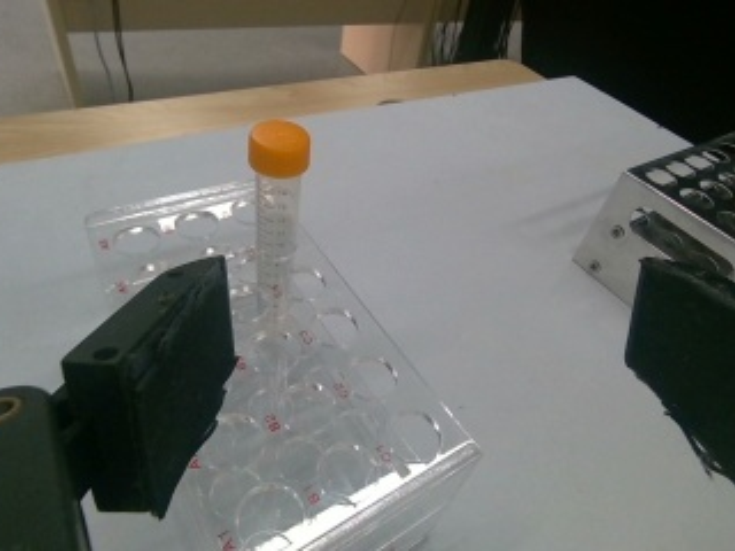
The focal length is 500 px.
In this picture, how far from the camera is the orange cap @ column 279, row 143? No need to be exact. Reply in plain English. Answer: Looking through the camera, the orange cap @ column 279, row 143 is about 7 inches away.
